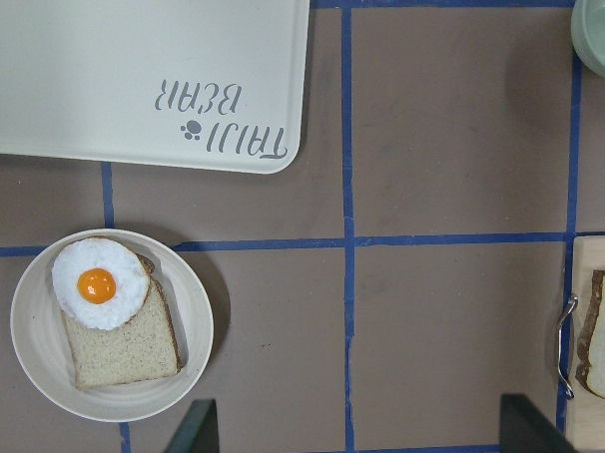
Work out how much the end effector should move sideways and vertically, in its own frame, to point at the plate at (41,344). 301 millimetres left, 85 millimetres down
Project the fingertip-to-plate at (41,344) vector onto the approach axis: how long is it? approx. 307 millimetres
